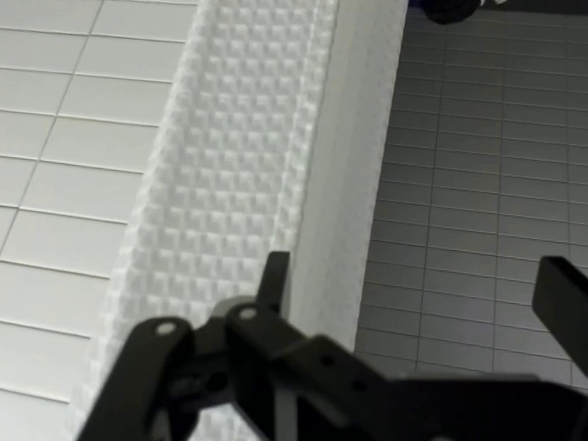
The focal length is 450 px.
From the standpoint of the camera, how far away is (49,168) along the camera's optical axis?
25.85 inches

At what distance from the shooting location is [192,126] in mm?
230

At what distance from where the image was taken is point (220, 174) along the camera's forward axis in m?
0.223

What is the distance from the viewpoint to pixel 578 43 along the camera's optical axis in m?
1.768

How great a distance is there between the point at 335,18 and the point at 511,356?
139.9 cm

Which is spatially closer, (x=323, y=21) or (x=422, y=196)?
(x=323, y=21)

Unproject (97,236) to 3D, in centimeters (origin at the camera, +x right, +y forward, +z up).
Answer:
(-25.1, 60.0, -2.0)

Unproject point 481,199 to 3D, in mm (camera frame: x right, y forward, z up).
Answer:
(679, 1574, 77)

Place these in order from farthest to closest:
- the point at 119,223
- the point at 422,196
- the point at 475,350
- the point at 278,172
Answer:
the point at 422,196, the point at 475,350, the point at 119,223, the point at 278,172

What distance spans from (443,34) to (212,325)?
2070 millimetres

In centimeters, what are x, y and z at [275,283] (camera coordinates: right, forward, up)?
(-0.5, 13.1, -1.8)

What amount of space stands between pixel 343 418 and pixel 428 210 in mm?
1591

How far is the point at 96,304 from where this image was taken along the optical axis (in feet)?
1.838

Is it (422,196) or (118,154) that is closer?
(118,154)

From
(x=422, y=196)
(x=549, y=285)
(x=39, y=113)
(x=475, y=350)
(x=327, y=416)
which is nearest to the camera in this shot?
(x=327, y=416)

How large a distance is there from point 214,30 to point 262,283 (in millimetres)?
171

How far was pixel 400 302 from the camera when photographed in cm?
148.3

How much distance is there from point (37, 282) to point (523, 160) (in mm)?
1580

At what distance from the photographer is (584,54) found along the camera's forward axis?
1742mm

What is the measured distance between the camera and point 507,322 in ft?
4.559

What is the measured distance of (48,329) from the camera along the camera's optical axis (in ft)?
1.837

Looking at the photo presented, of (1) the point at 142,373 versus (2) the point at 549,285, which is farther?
(2) the point at 549,285

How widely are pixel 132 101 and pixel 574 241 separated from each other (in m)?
1.440
